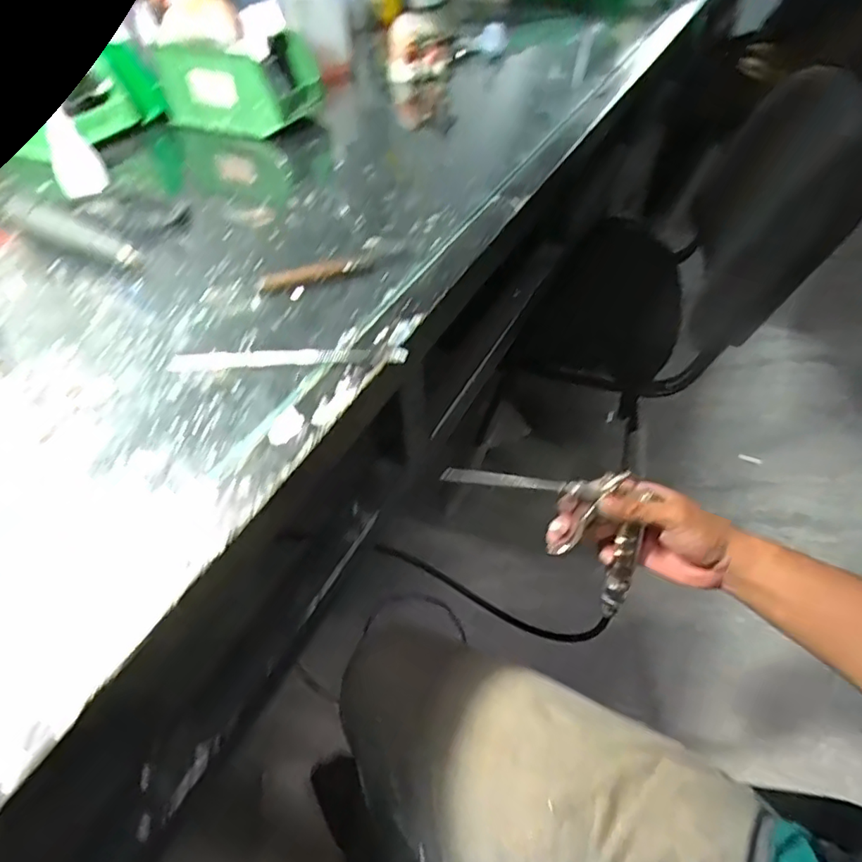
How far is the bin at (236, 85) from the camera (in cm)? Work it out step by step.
Edges: (162, 96), (320, 79)
True size ≈ 19.2 cm
Apparent size = √((320 - 162)² + (96 - 79)²) = 159 px
Focal length ≈ 560 px
Depth = focal length · true size / apparent size = 560 · 19.2 / 159 = 67.6 cm
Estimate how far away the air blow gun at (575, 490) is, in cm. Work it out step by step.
Edges: (448, 467), (618, 610)
True size ≈ 19.3 cm
Apparent size = √((618 - 448)² + (610 - 467)²) = 222 px
Depth = focal length · true size / apparent size = 560 · 19.3 / 222 = 48.7 cm
